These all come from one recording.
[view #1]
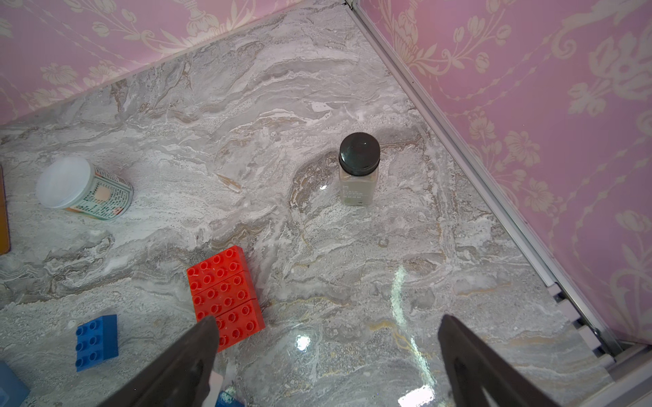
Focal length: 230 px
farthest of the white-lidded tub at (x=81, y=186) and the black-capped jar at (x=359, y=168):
the white-lidded tub
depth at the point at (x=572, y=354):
0.250 m
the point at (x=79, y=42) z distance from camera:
0.410 m
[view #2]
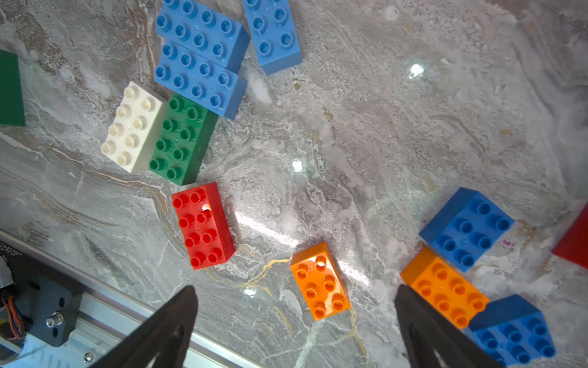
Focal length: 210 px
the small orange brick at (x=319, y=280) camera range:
0.164 m
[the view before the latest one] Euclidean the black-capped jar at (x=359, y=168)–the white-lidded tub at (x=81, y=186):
0.350 m
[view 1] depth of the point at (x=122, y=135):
0.404 m
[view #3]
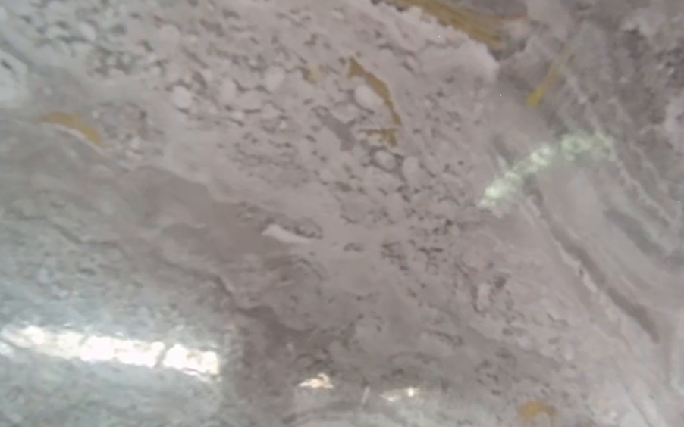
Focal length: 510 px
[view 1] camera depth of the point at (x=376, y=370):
0.259 m
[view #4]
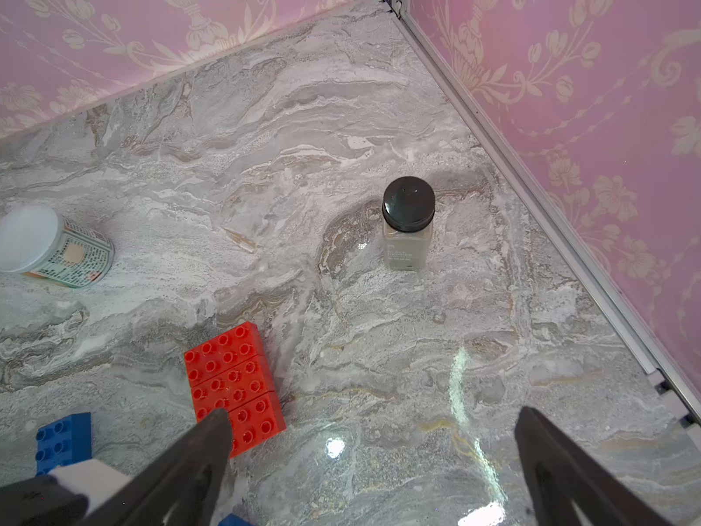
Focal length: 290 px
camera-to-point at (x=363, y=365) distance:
0.298 m
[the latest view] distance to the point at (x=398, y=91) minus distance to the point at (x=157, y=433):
0.107 m
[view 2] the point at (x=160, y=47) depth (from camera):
0.180 m
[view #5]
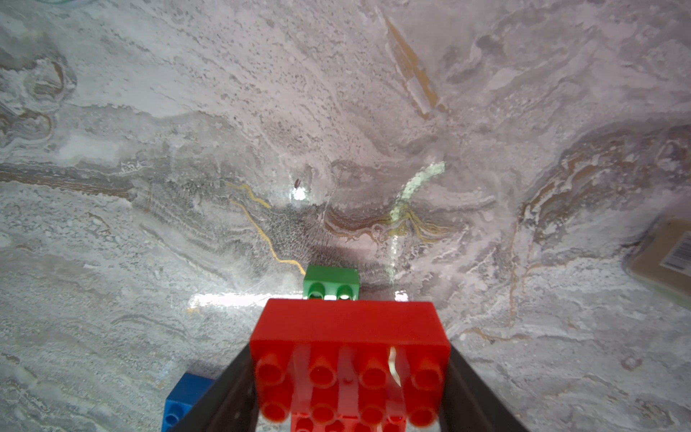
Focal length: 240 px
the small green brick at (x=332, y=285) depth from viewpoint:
0.137 m
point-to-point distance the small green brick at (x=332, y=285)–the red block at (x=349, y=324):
0.057 m
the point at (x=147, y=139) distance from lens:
0.137 m
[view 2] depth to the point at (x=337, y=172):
0.173 m
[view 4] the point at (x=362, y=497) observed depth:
0.262 m
